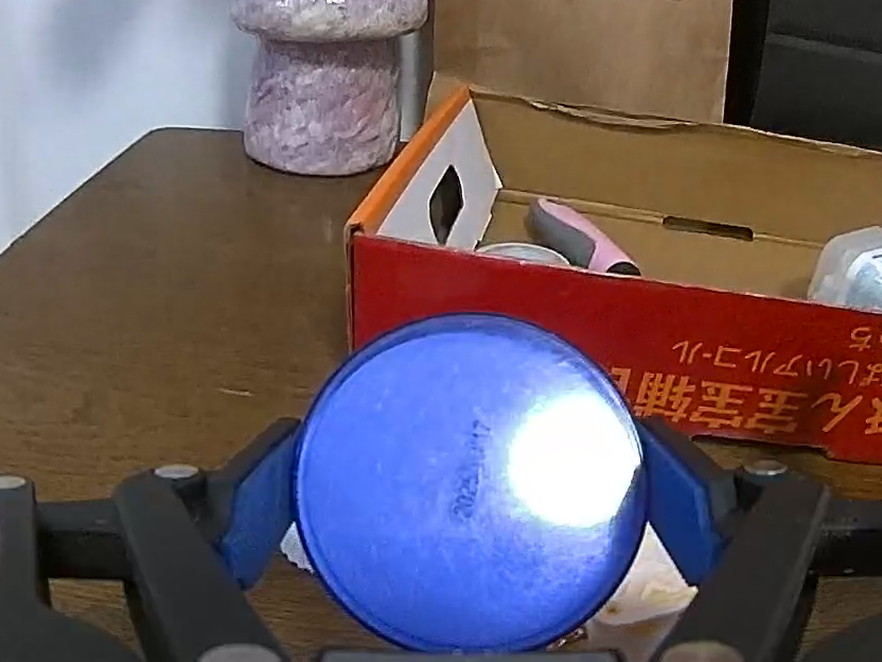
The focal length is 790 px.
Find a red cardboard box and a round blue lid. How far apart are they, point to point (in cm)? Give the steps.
Red cardboard box: at (710, 343), depth ≈ 25.9 cm
Round blue lid: at (469, 467), depth ≈ 12.8 cm
Offset in the image plane ≈ 8.1 cm
Depth offset = 25.9 − 12.8 = 13.1 cm
Straight-line distance = √(offset in the image plane² + depth offset²) = √(8.1² + 13.1²) = 15.4 cm
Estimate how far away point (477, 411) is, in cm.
13.3
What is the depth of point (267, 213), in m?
0.446
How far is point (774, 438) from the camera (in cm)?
27.4
